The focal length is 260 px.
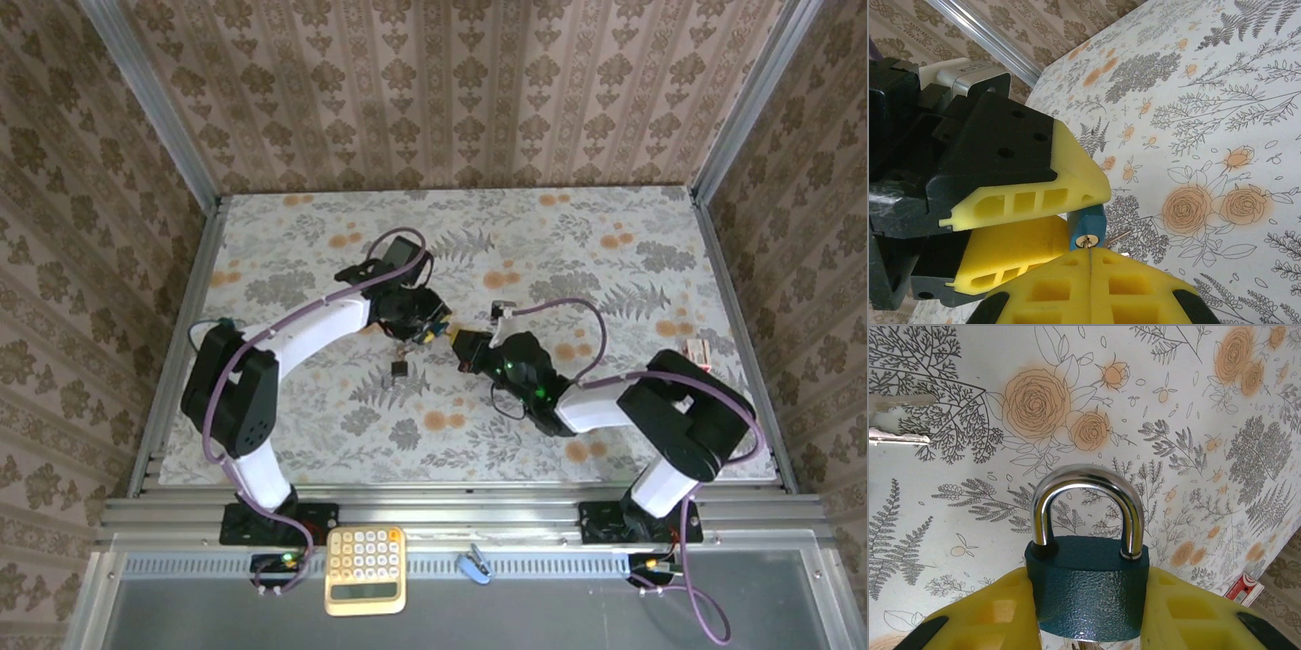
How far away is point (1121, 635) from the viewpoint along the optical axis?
0.282ft

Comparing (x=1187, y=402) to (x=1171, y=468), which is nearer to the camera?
(x=1187, y=402)

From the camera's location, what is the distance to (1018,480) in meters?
0.166

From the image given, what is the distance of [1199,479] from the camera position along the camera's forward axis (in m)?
0.269

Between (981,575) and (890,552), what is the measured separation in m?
0.058

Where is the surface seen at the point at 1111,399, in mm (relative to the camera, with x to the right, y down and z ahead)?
(16, -59, 174)

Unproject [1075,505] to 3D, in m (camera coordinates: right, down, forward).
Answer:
(-0.009, 0.013, 0.200)

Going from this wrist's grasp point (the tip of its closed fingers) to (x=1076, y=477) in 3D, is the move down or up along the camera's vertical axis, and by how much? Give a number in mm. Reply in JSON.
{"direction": "up", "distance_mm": 37}

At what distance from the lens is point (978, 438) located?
0.143 m

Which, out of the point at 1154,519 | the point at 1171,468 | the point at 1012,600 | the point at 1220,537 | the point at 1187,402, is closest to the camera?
the point at 1012,600

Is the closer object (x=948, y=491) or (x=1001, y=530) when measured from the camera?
(x=948, y=491)

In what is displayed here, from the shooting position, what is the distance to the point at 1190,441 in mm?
235

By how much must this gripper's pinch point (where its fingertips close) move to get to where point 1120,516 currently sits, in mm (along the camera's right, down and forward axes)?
(27, -10, 138)

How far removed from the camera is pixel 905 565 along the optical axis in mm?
153

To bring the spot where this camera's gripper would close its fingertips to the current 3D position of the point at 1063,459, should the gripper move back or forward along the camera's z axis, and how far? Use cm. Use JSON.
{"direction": "forward", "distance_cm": 8.3}

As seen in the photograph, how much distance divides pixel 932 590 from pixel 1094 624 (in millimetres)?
137

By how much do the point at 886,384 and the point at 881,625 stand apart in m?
0.146

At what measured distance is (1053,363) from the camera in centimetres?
14.5

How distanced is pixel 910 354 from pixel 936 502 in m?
0.074

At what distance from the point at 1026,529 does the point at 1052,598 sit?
0.362 ft

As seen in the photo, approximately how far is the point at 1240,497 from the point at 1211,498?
6.5cm

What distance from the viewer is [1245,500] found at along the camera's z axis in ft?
1.139

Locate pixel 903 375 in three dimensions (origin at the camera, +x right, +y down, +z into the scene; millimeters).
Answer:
(-81, -50, 115)

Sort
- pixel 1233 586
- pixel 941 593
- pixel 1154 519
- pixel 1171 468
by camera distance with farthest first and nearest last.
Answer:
pixel 1233 586, pixel 1154 519, pixel 1171 468, pixel 941 593

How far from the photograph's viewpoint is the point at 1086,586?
0.078 metres

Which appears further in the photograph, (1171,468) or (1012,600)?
(1171,468)

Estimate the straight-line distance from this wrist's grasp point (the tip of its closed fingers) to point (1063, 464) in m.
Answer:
0.100
